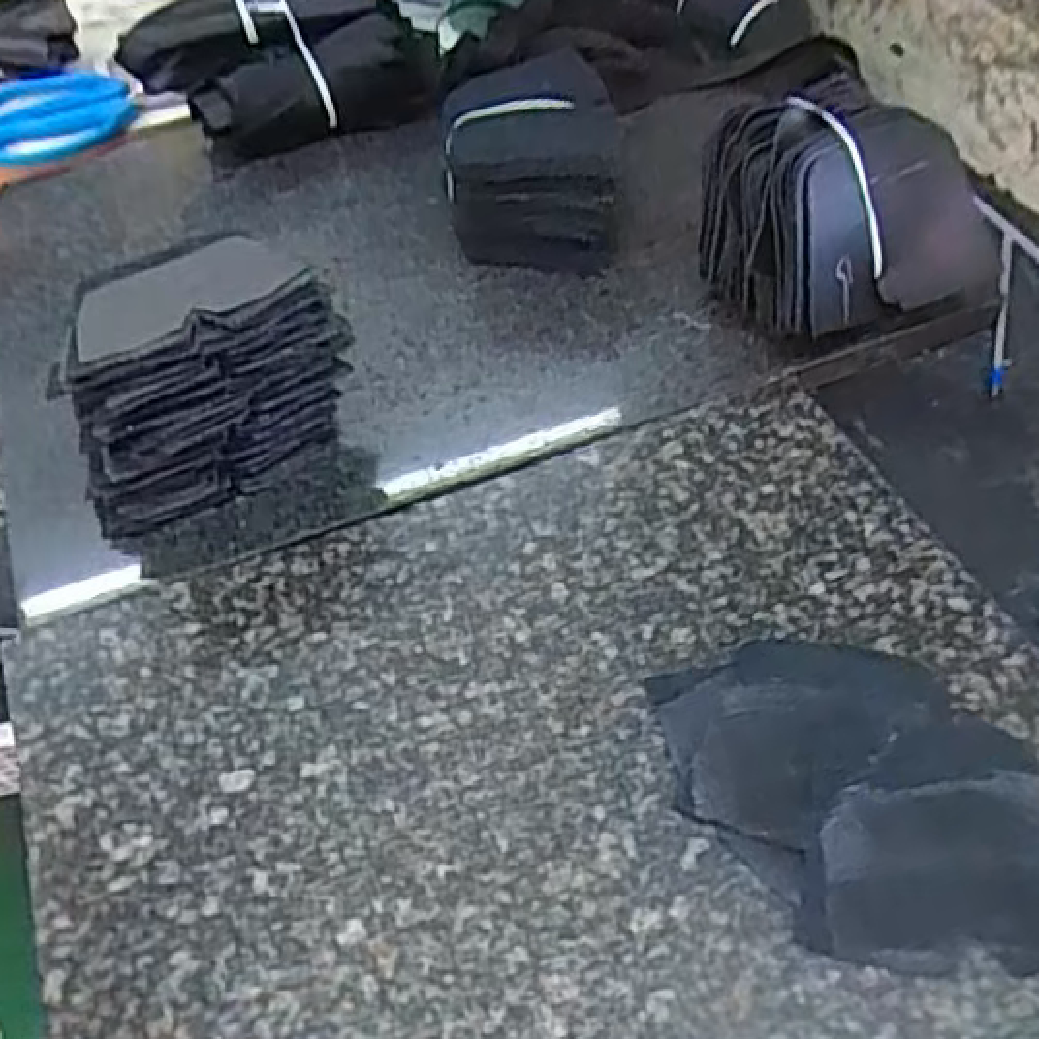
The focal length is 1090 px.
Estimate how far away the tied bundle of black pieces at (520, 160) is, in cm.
55.1
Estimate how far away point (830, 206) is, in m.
0.456
